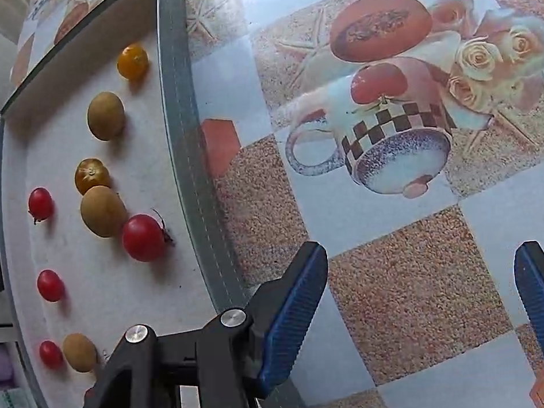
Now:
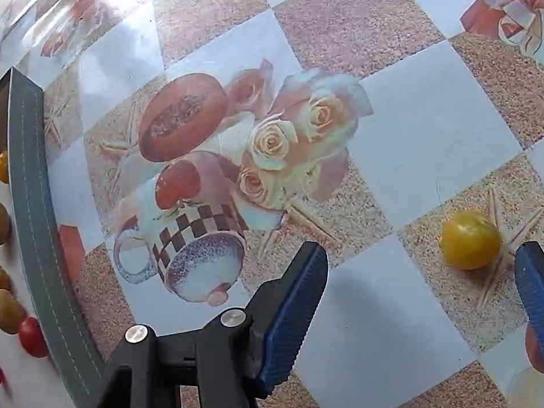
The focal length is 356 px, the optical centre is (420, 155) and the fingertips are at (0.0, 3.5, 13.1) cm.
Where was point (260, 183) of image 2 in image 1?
[470, 89]
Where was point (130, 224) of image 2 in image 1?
[315, 117]
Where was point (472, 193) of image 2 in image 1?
out of view
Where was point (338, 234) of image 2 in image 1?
[536, 139]
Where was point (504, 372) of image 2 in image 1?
out of view
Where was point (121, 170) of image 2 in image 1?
[305, 67]
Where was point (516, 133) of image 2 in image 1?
out of view
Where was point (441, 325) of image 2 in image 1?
out of view
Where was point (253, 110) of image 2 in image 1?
[458, 30]
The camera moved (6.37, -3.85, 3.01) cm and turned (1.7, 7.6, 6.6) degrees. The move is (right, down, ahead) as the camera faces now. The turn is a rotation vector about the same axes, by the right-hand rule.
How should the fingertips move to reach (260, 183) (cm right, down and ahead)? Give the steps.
Same point in image 1: (470, 89)
Lens distortion: too large to triangulate
Estimated depth ≈ 13.6 cm
Right of the camera ≈ -6.6 cm
Down from the camera ≈ 1.2 cm
Offset = (right, down, depth) − fingertips = (-6.6, 1.2, 13.6) − (0.0, 3.5, 13.1) = (-6.6, -2.3, 0.5) cm
Between the fingers? no
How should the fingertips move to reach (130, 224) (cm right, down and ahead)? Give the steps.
Same point in image 1: (315, 117)
Lens distortion: too large to triangulate
Estimated depth ≈ 12.3 cm
Right of the camera ≈ -13.6 cm
Down from the camera ≈ 3.2 cm
Offset = (right, down, depth) − fingertips = (-13.6, 3.2, 12.3) − (0.0, 3.5, 13.1) = (-13.6, -0.3, -0.8) cm
Between the fingers? no
